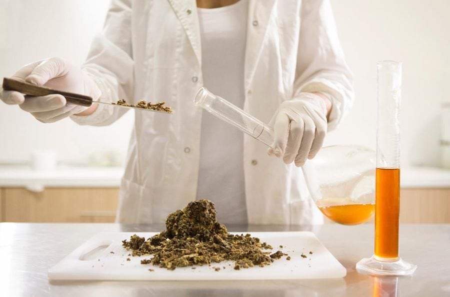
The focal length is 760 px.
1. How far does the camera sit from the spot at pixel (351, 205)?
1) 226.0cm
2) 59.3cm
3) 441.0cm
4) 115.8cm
4)
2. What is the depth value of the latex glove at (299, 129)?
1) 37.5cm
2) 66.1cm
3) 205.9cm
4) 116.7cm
4)
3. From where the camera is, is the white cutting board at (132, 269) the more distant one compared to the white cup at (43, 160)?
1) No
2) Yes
1)
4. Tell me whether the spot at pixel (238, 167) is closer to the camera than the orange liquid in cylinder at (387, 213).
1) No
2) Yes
1)
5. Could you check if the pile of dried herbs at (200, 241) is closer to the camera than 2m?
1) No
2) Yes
2)
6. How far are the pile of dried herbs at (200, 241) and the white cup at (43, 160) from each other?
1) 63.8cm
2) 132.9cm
2)
